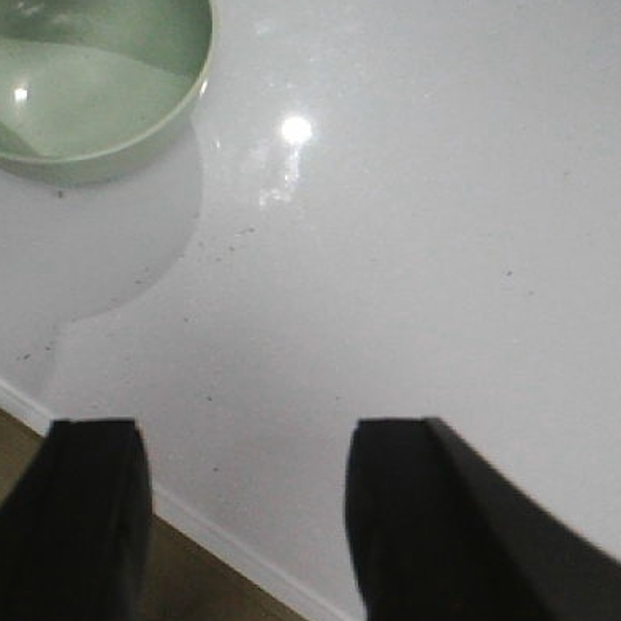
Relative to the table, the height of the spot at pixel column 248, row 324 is 0 cm.
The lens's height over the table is 33 cm.
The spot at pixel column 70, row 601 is 24 cm above the table.
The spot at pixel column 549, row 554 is 25 cm above the table.
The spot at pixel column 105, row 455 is 23 cm above the table.
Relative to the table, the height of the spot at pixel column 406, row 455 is 23 cm.
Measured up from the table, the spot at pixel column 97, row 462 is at 23 cm.
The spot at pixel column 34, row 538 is 24 cm above the table.
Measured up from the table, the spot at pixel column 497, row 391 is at 0 cm.
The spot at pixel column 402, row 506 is 23 cm above the table.
